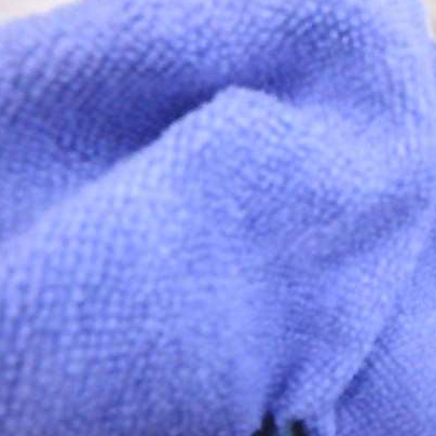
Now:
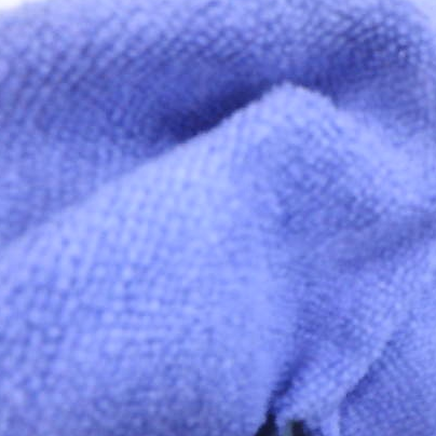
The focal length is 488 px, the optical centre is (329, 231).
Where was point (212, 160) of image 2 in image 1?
moved
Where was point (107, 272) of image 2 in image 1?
moved
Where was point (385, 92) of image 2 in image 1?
moved
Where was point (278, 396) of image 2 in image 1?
moved
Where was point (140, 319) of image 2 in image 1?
moved
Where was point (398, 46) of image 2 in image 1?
moved
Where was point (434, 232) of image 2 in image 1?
moved
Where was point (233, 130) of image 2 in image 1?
moved
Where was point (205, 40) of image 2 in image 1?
moved
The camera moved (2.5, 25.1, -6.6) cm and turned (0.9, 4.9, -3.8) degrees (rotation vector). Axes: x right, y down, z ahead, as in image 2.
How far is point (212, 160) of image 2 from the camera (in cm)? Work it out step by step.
Match in image 1: it moved, so can't triangulate
Estimated depth: about 8.0 cm
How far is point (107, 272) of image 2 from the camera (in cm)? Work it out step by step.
Match in image 1: it moved, so can't triangulate
Estimated depth: about 7.3 cm
